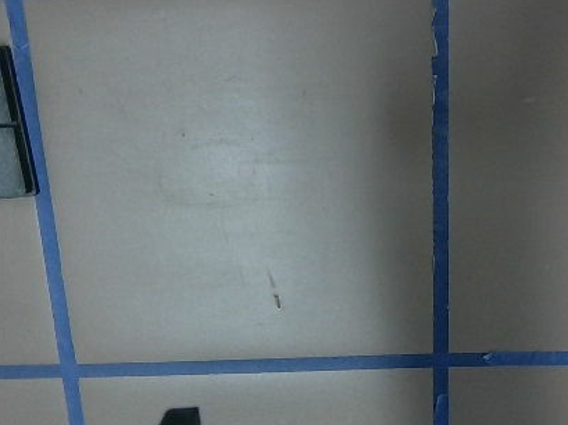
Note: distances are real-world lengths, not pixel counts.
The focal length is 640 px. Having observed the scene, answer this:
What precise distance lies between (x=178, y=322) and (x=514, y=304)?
0.21 m

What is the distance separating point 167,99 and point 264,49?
0.07m

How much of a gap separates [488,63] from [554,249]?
0.12 metres

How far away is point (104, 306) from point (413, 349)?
0.20 meters

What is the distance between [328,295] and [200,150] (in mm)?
120

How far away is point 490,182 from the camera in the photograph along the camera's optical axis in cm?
37.8

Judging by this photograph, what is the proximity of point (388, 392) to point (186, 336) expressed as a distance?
0.446 ft

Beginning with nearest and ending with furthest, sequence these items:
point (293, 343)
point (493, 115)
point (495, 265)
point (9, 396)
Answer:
1. point (493, 115)
2. point (495, 265)
3. point (293, 343)
4. point (9, 396)

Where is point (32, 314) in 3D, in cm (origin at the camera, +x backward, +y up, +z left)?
(-43.3, -6.5, 16.0)

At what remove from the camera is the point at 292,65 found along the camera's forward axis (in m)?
0.37

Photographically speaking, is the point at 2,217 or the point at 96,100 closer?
the point at 96,100

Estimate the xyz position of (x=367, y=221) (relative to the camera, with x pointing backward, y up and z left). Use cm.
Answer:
(-39.2, -0.6, -5.1)

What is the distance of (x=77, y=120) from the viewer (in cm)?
39.3

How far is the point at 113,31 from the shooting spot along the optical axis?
0.38 m

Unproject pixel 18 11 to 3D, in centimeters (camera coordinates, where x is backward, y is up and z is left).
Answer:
(-37.9, 11.5, 15.1)

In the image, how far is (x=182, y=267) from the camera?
41.3 cm

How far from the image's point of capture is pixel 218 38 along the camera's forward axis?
371mm

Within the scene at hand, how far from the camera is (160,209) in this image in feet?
1.32

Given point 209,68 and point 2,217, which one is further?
point 2,217

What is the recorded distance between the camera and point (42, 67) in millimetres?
386

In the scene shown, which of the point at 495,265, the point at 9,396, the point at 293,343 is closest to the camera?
the point at 495,265

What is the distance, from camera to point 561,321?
0.40m
